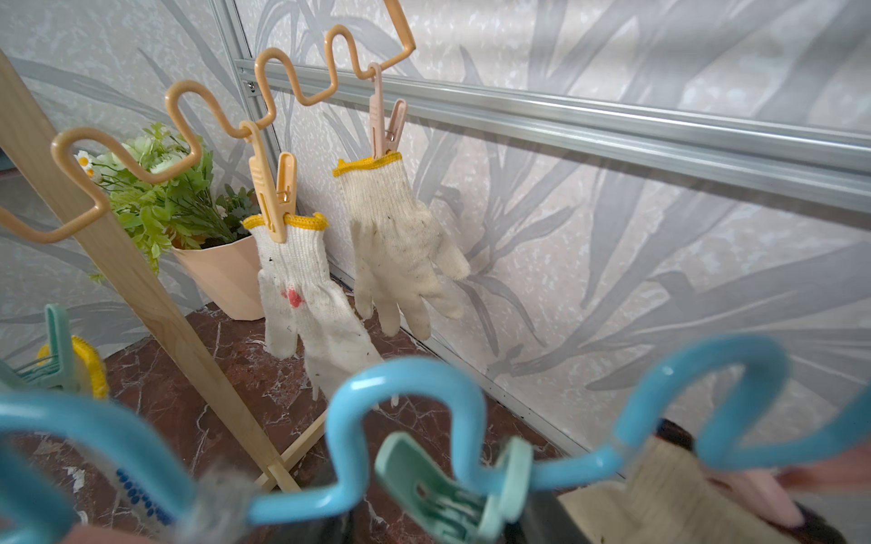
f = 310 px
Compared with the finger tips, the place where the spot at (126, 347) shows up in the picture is higher.
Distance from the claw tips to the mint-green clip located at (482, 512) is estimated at 0.029 metres.
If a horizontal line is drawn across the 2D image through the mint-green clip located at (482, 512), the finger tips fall above it.
